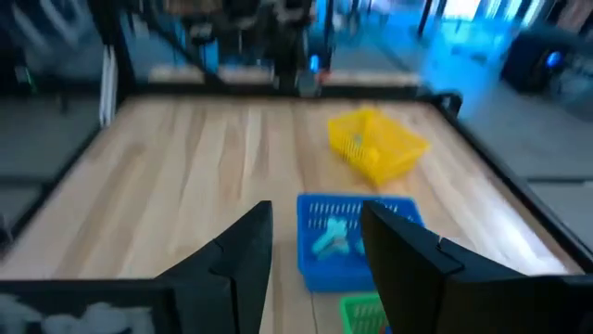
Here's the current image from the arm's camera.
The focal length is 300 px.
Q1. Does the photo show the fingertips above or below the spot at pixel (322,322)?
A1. Above.

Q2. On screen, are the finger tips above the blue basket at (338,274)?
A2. Yes.

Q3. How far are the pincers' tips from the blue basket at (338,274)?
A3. About 22.5 centimeters.

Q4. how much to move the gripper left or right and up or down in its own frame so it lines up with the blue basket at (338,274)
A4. 3.4 centimeters to the right, 15.9 centimeters down.

